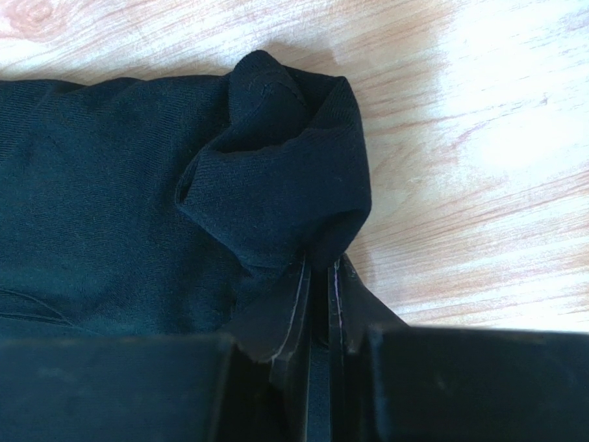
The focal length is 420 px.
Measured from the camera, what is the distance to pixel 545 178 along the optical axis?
0.416 ft

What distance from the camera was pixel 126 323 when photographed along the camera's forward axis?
0.181 m

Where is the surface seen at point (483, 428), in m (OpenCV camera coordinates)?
(0.013, 0.015, 0.029)

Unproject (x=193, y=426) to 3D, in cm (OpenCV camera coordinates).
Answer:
(-0.7, 1.5, 3.1)

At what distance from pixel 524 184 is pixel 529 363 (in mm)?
115

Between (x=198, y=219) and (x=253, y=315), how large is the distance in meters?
0.057

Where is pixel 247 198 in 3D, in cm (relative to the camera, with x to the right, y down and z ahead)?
(-1.4, -0.7, 12.8)

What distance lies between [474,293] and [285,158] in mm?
89

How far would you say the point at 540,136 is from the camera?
12.1cm

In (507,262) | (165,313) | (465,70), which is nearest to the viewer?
(465,70)

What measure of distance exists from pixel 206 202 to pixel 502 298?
112 mm

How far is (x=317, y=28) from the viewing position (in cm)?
12.2

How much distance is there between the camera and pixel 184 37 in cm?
13.3

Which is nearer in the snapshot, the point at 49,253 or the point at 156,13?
the point at 156,13

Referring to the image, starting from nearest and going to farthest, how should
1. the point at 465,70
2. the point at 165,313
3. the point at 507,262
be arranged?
the point at 465,70 → the point at 507,262 → the point at 165,313

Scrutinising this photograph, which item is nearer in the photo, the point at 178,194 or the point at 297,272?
the point at 297,272

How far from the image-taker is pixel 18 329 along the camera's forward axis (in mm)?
210

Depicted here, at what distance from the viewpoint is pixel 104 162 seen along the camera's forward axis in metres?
0.154

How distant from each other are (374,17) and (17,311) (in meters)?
0.199

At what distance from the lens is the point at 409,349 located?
0.107 feet

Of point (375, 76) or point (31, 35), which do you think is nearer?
point (375, 76)

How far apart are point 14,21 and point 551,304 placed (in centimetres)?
21.2

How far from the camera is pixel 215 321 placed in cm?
17.4
